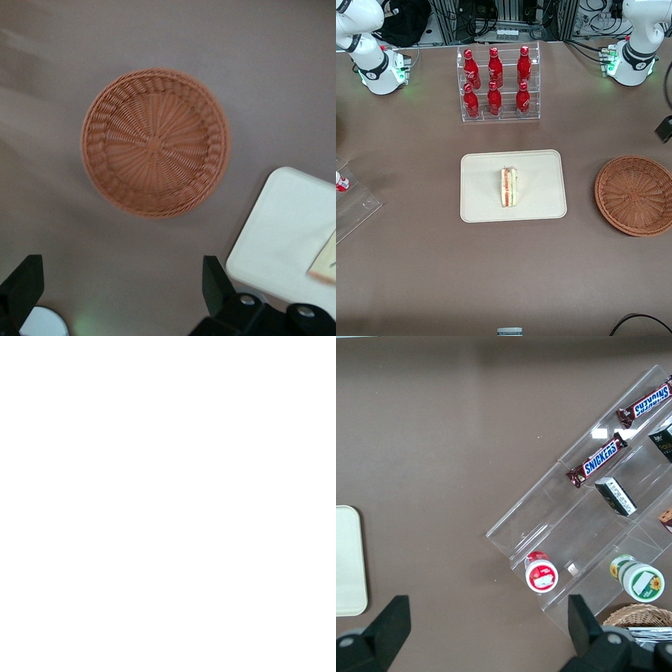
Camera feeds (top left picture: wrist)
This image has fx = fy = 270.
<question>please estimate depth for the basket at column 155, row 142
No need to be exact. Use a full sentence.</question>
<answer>Along the camera's viewing axis, the basket at column 155, row 142 is 0.57 meters out.</answer>
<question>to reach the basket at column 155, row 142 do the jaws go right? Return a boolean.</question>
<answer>True</answer>
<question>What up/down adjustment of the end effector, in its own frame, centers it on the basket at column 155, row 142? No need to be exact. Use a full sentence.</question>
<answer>The up/down offset of the basket at column 155, row 142 from the tool axis, in the gripper's frame, is 0.04 meters up.</answer>
